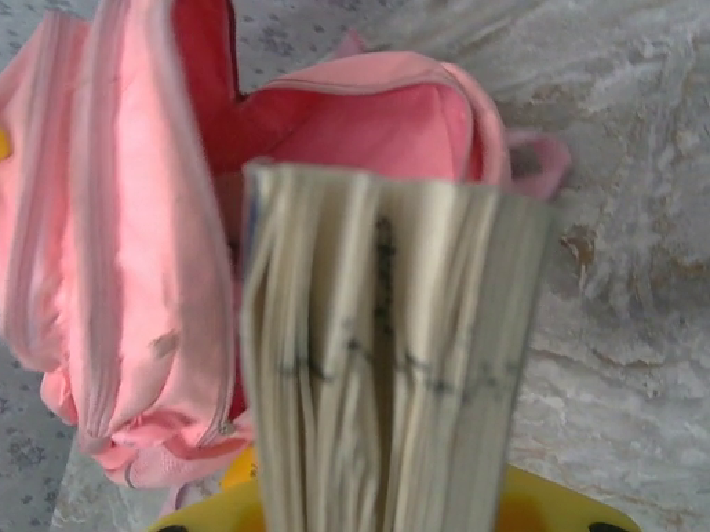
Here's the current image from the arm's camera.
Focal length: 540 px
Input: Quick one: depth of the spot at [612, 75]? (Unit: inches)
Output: ~14.8 inches
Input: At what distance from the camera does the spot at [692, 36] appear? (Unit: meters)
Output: ~0.344 meters
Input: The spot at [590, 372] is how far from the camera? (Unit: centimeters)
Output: ~31.7 centimeters
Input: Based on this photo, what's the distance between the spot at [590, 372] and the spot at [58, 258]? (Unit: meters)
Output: ~0.300 meters
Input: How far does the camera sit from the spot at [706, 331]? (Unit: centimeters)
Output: ~28.1 centimeters
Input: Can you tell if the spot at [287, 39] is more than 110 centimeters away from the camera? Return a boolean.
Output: false
